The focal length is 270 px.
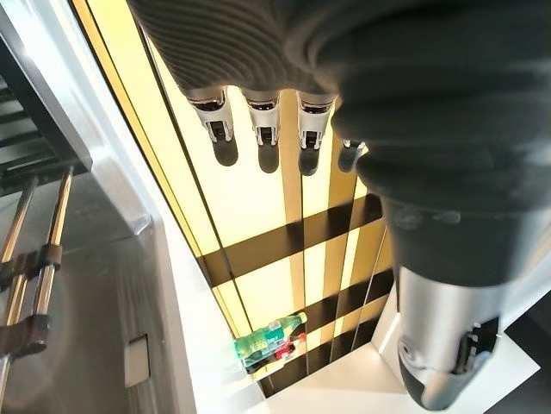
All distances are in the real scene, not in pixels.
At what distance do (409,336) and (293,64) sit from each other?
0.313 ft

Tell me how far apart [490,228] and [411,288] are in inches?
1.16

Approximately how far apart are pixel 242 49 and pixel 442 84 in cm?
5.1

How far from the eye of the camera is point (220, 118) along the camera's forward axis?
13.7cm

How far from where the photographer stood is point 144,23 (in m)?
0.07

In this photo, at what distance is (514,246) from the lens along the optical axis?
0.06 m

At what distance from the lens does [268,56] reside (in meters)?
0.07

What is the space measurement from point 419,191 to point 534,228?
2.6cm

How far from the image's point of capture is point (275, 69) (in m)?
0.08

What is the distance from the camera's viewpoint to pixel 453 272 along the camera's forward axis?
0.233 feet

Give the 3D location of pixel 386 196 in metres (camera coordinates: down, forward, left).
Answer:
(-0.007, 0.069, -0.027)

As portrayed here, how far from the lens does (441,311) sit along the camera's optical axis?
8.0cm

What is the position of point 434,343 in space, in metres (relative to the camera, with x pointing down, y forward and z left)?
(0.039, 0.088, -0.050)

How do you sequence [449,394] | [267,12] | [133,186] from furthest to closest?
[133,186] → [449,394] → [267,12]

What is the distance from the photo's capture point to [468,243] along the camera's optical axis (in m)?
0.07

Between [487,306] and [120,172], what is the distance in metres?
0.36

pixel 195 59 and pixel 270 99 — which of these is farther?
pixel 270 99

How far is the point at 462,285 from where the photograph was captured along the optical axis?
2.83 inches

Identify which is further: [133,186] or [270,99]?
[133,186]

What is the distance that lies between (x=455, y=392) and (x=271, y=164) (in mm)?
158

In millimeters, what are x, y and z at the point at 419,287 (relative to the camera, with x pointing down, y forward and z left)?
(19, 80, -41)

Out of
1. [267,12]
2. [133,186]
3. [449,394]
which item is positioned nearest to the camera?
[267,12]
